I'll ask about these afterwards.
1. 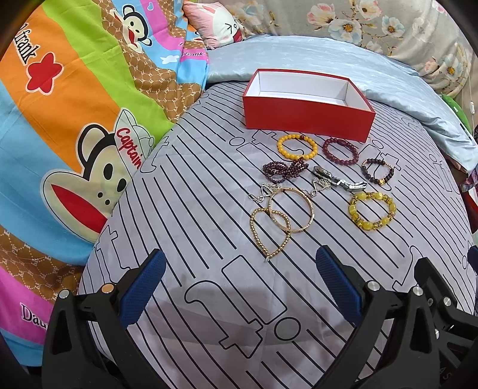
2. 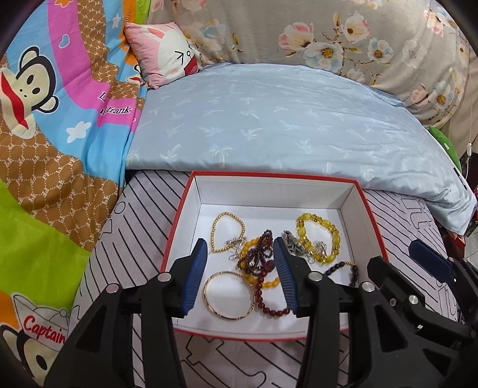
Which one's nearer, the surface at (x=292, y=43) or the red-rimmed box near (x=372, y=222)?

The red-rimmed box near (x=372, y=222)

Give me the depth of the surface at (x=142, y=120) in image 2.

15.8 in

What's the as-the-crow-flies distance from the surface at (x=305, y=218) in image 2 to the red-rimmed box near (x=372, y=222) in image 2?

3.8 in

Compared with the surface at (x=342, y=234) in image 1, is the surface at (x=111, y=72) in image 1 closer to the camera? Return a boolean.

False

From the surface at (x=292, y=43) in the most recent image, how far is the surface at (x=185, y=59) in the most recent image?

21.1 in

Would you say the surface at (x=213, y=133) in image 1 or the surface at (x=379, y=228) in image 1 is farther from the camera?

The surface at (x=213, y=133) in image 1

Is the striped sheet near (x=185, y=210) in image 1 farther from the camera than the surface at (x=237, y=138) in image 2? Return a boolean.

False

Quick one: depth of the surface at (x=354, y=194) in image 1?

8.6 in

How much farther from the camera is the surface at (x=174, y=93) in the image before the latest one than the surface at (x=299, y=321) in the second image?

11.1 in

